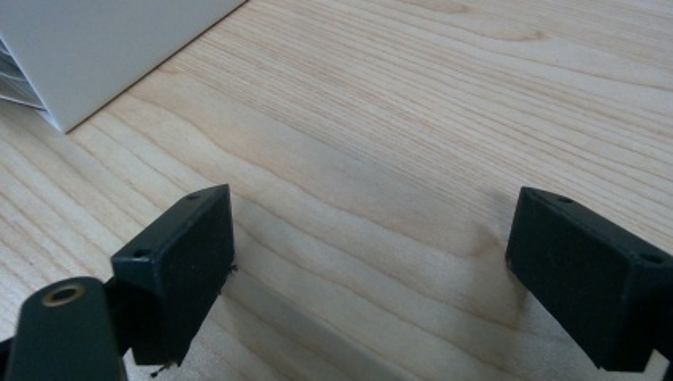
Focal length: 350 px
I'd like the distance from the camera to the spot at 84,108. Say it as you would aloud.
five inches
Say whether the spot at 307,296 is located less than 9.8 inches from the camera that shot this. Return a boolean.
true
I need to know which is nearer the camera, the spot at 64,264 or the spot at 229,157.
the spot at 64,264
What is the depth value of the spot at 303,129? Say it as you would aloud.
six inches
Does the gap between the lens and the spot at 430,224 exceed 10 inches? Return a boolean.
false
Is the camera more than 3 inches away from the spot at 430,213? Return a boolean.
true
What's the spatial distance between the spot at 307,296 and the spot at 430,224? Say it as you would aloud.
two inches
